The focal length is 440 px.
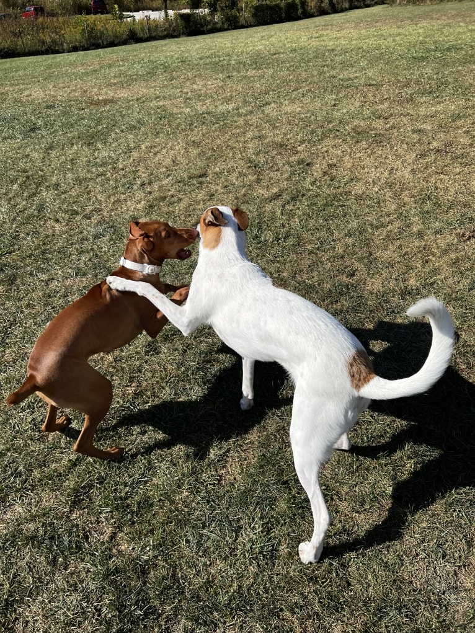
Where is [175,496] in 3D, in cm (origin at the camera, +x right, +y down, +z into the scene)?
(-37, 108, 266)

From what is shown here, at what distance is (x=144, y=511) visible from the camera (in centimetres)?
261

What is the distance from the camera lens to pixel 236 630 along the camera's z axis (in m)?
2.10

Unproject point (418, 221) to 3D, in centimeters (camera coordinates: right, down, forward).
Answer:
(196, -103, 481)

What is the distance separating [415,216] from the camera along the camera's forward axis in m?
4.90

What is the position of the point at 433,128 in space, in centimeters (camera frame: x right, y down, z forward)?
(296, -285, 674)

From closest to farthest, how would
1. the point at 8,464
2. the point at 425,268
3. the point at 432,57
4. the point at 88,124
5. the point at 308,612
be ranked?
the point at 308,612 < the point at 8,464 < the point at 425,268 < the point at 88,124 < the point at 432,57

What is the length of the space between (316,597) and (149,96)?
10.7m

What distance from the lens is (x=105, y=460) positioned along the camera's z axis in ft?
9.50

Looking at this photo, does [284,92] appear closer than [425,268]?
No

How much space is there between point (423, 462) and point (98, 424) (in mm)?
2009

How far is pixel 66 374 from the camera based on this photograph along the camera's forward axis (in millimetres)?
2535

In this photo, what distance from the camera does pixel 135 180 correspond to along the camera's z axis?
20.7 feet

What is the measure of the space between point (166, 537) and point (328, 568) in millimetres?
886

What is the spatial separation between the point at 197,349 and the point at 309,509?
159 cm

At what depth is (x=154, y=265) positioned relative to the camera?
3.28 meters

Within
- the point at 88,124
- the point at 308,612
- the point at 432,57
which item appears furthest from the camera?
the point at 432,57

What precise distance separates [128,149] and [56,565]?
6.46 m

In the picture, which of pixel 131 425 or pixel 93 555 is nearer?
pixel 93 555

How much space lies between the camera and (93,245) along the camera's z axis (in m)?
5.00

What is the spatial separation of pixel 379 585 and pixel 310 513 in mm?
491

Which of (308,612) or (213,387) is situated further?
(213,387)

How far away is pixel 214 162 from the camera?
21.6 ft
